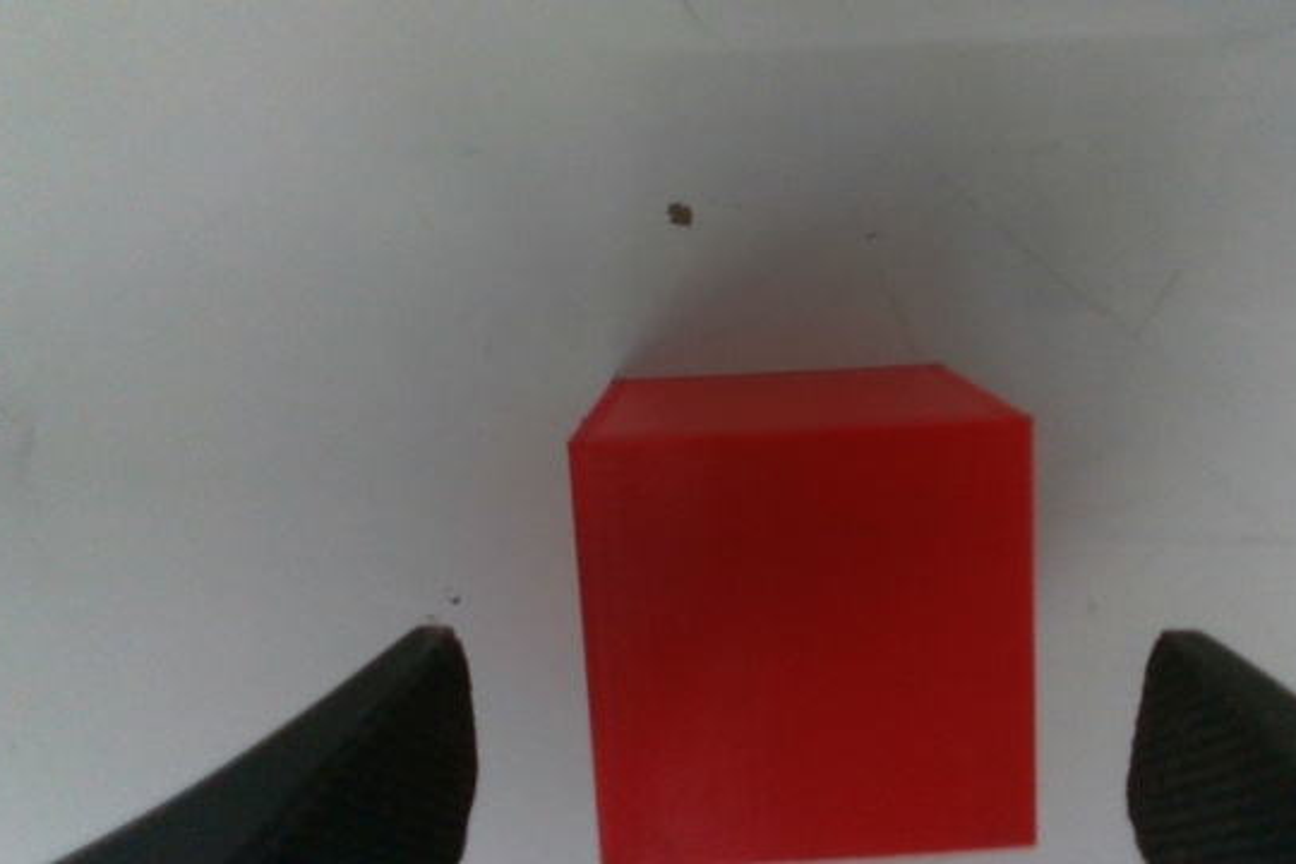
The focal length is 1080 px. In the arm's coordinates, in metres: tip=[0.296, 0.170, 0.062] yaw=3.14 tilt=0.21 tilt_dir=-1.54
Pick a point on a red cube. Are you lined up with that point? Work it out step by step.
Red cube: pixel (807, 514)
Where the gripper would land: (802, 718)
Error right in the picture ≈ 0.001 m
Error up in the picture ≈ 0.023 m
Picture right, in the arm's axes = (cos(yaw), sin(yaw)) = (cos(3.14), sin(3.14)) = (-1.000, 0.002)
Picture up, in the arm's axes = (-sin(yaw), cos(yaw)) = (-0.002, -1.000)
Move = error right × picture right + error up × picture up = 0.001 × (-1.000, 0.002) + 0.023 × (-0.002, -1.000) = (-0.001, -0.023) m
Goal = tip + move = (0.296, 0.170) + (-0.001, -0.023) = (0.295, 0.147) m
Length of the move = √((-0.001)² + (-0.023)²) = 0.023 m
Lined up (within 0.02 m)? 0.023 ≥ 0.02, so no
